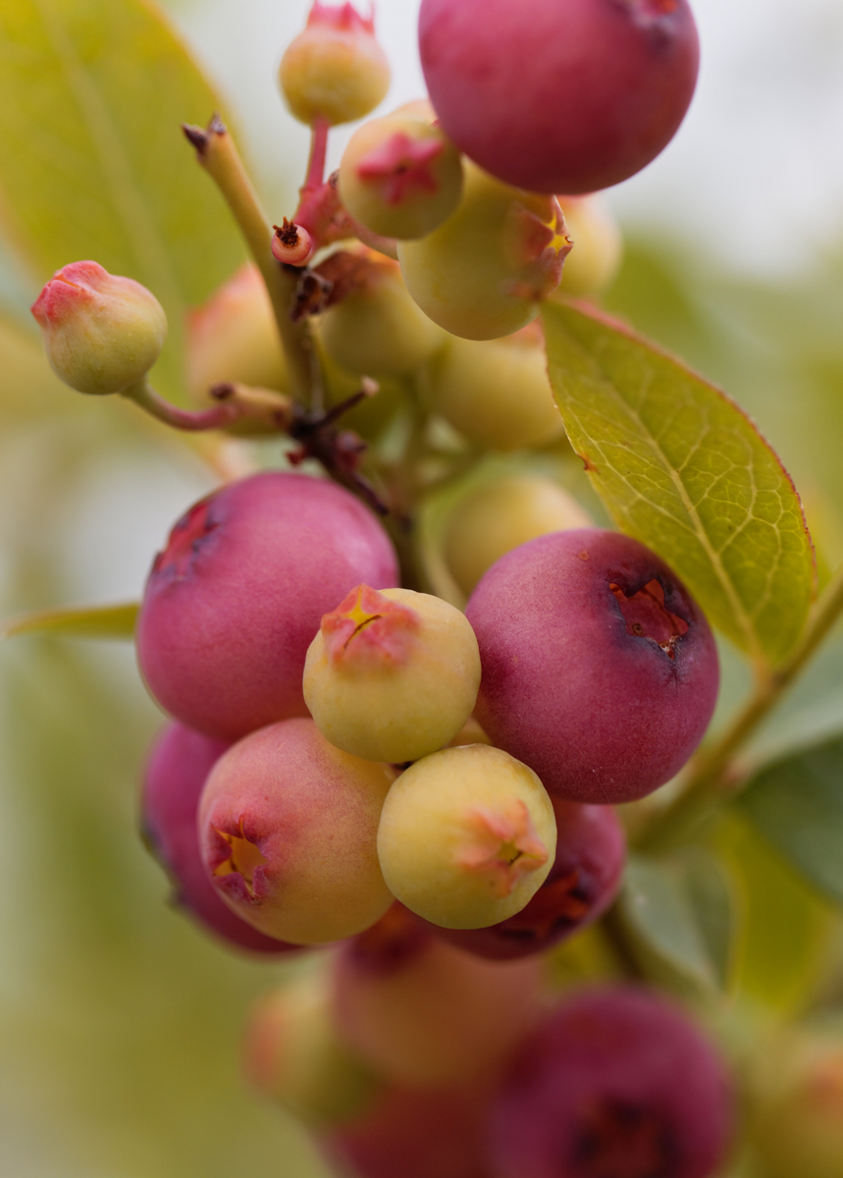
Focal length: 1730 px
(1) I'm curious how wide the pink blueberry at [594, 665] is.
Solution: About 1.3 cm.
(2) How far is the star-shaped calyx at [369, 629] from where the picture was taken?
Solution: About 7.6 cm.
